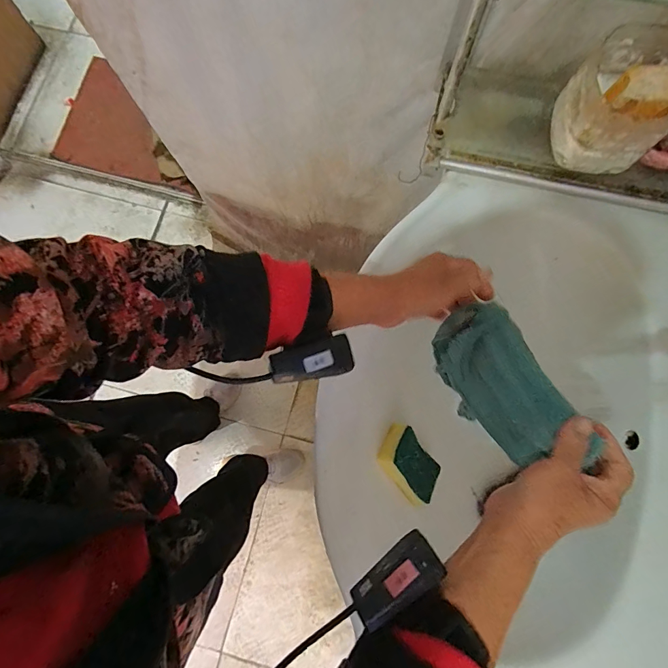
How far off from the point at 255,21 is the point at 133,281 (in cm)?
45.8

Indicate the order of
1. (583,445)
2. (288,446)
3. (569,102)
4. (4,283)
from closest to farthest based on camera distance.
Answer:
(4,283) → (583,445) → (569,102) → (288,446)

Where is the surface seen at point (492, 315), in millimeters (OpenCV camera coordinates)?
(161, -18, 386)

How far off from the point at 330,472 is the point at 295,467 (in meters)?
0.729

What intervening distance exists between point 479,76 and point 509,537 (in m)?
0.513

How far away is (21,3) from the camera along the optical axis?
4.679ft

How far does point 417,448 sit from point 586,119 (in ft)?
1.310

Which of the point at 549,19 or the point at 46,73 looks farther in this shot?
the point at 46,73

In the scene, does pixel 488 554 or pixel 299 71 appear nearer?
pixel 488 554

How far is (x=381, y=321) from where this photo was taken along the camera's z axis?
0.356 m

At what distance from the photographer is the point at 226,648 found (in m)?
1.059

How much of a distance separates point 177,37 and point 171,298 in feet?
1.639

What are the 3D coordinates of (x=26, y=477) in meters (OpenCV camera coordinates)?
(-0.146, 0.068, 0.181)

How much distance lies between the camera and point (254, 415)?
118.8 cm

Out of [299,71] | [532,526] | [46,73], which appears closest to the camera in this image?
[532,526]

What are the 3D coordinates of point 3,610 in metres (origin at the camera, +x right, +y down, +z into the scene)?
(-0.130, 0.109, 0.150)

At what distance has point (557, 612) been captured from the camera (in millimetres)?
414

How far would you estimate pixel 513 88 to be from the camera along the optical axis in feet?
1.598

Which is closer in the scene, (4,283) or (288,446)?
(4,283)

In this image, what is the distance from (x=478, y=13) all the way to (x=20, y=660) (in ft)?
1.752

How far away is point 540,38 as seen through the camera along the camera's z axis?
437 millimetres

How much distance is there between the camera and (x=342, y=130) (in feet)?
2.118

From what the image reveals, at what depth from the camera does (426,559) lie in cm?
27.9
